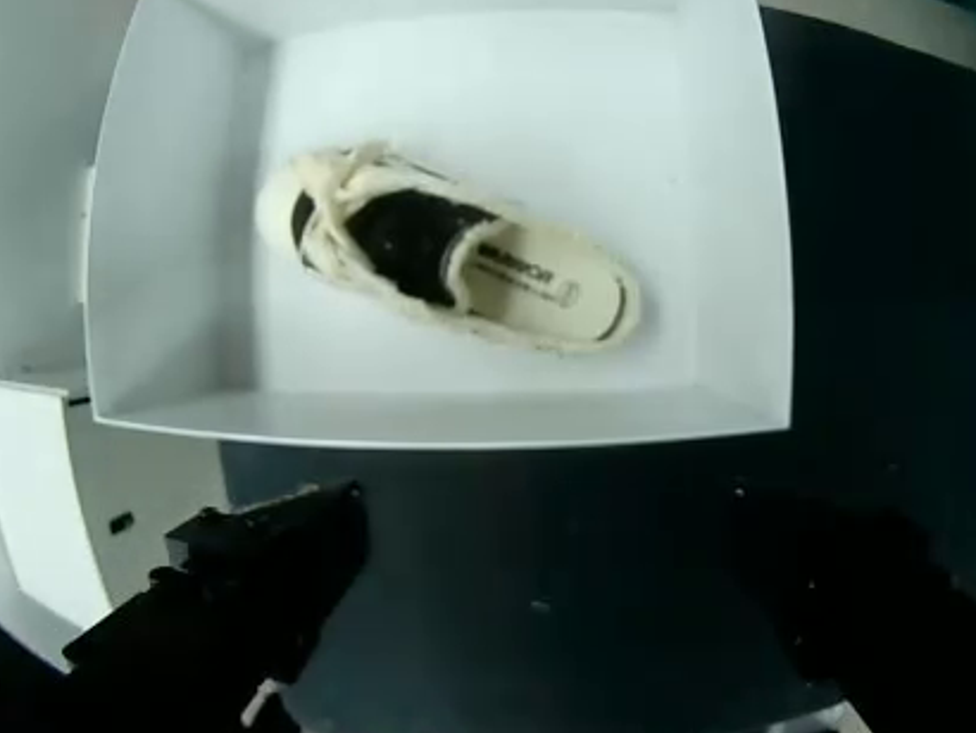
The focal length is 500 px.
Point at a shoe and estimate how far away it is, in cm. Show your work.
Location: (384, 229)
Endpoints: (421, 318), (477, 194)
Size in pixels = √((477 - 421)² + (318 - 194)²) = 136 px
Real size ≈ 7.7 cm
Distance = focal length × real size / size in pixels = 500 × 7.7 / 136 = 28.3 cm
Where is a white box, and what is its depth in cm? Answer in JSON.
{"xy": [548, 41], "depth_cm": 33.9}
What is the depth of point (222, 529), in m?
0.07
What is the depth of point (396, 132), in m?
0.34
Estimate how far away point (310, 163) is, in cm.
26.9
